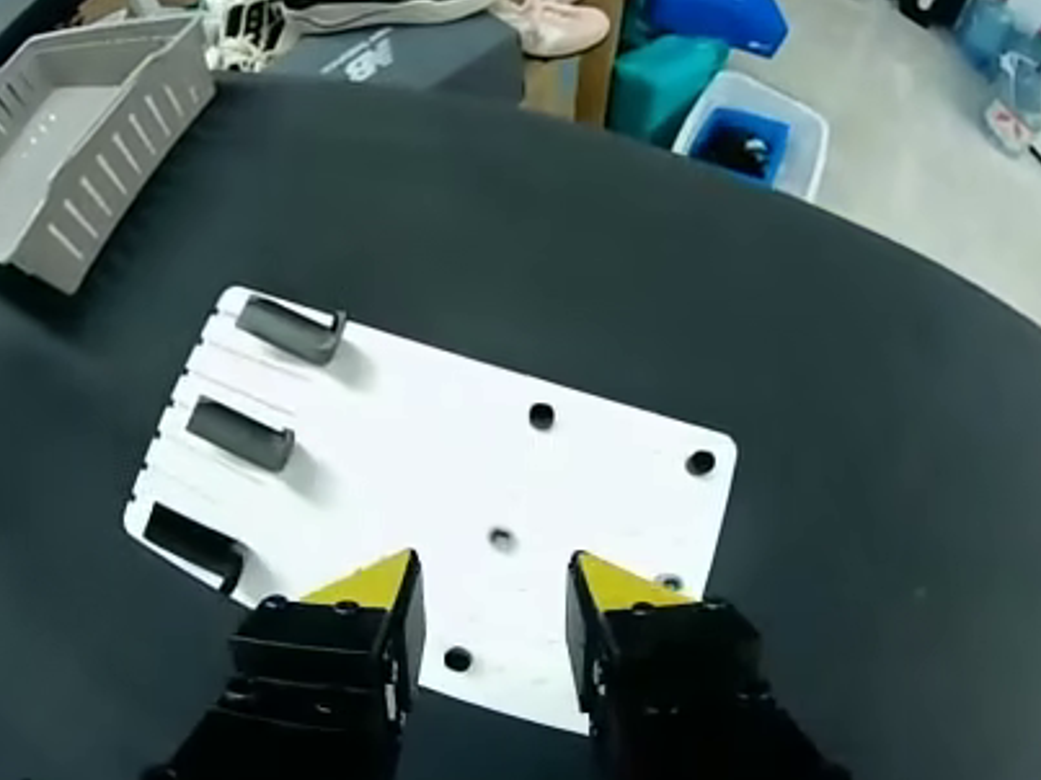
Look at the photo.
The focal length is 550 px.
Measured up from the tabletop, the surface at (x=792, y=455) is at 0 millimeters.
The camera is 263 millimeters above the tabletop.
